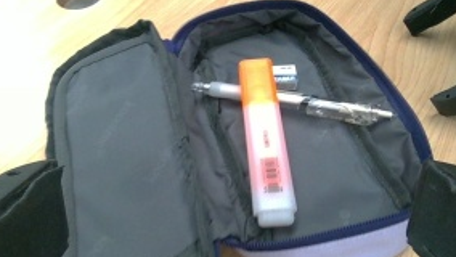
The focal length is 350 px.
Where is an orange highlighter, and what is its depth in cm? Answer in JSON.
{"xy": [267, 145], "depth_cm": 21.8}
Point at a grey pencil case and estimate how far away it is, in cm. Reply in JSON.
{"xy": [132, 183], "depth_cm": 21.6}
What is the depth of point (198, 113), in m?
0.265
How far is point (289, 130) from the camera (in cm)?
25.7
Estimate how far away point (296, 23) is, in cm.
29.0
